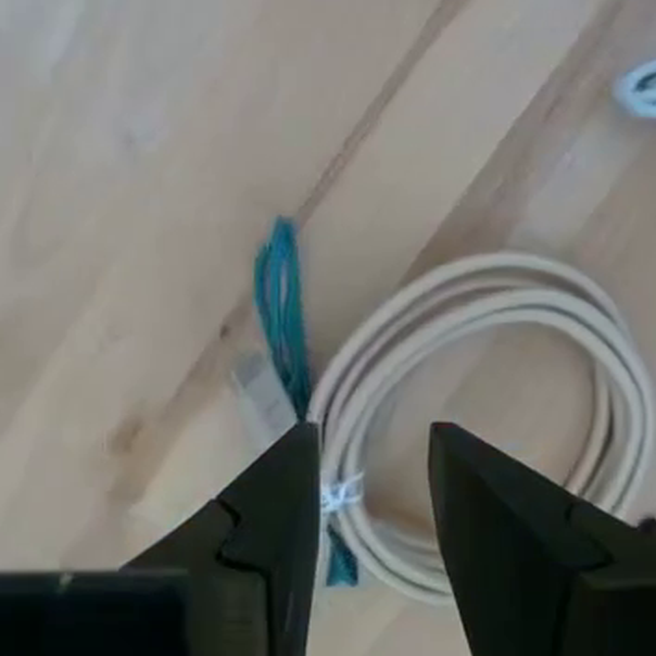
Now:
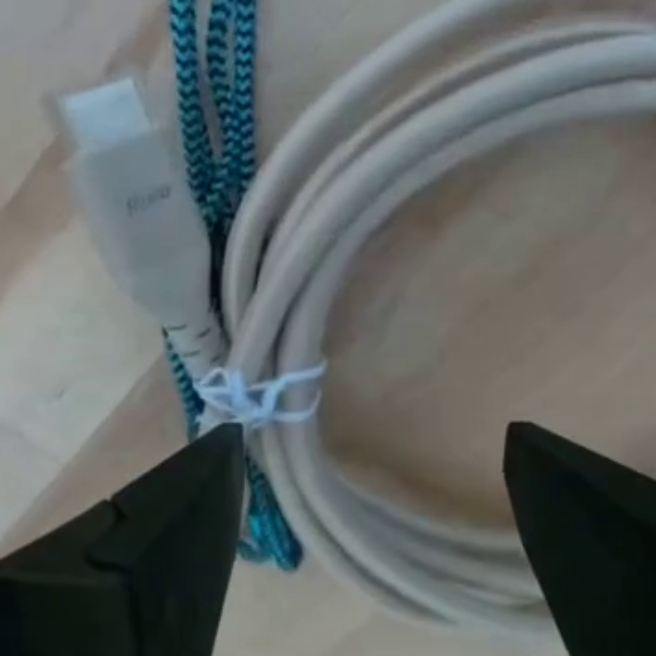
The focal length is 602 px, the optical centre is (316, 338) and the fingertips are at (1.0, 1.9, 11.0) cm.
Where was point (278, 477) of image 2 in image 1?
[348, 534]
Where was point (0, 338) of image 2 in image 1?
[165, 478]
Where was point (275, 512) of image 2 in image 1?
[345, 554]
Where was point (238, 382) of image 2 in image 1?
[320, 486]
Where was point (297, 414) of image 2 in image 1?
[355, 497]
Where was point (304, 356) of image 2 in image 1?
[356, 466]
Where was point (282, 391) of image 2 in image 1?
[348, 487]
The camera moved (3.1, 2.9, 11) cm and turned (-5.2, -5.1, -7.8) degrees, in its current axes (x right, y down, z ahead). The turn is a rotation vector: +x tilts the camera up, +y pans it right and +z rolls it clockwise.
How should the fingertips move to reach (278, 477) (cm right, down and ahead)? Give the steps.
Match in image 1: (348, 534)
Lens distortion: small
Corrected for the turn = (348, 534) rotated by (5.2, 5.1, 7.8) degrees = (378, 482)
Parallax in x = 378 - 278 = 100 px
Pixels from centre = 378 - 316 = 62 px
Depth = (focal length * move right - pixels from centre * move ahead) / parallax = (602 * 3.1 - 62 * 11) / 100 = (1866.2 - 682) / 100 = 1184.2 / 100 = 11.8 cm
Right of the camera = (x - centre x) * depth / focal length = (278 - 316) * 11.8 / 602 = -0.7 cm
Down from the camera = (y - centre y) * depth / focal length = (477 - 338) * 11.8 / 602 = 2.7 cm
Offset = (right, down, depth) - fingertips = (-0.7, 2.7, 11.8) - (1.0, 1.9, 11.0) = (-1.7, 0.8, 0.8) cm
Is that point where the fingertips would close? maybe
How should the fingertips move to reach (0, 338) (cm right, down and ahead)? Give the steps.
Match in image 1: (165, 478)
Lens distortion: small
Corrected for the turn = (165, 478) rotated by (5.2, 5.1, 7.8) degrees = (209, 402)
Parallax in x = 209 - 0 = 209 px
Pixels from centre = 209 - 316 = -107 px
Depth = (focal length * move right - pixels from centre * move ahead) / parallax = (602 * 3.1 - (-107) * 11) / 209 = (1866.2 - (-1177)) / 209 = 3043.2 / 209 = 14.6 cm
Right of the camera = (x - centre x) * depth / focal length = (0 - 316) * 14.6 / 602 = -7.7 cm
Down from the camera = (y - centre y) * depth / focal length = (338 - 338) * 14.6 / 602 = 0.0 cm
Offset = (right, down, depth) - fingertips = (-7.7, 0.0, 14.6) - (1.0, 1.9, 11.0) = (-8.7, -1.9, 3.6) cm
Is that point where the fingertips would close? no
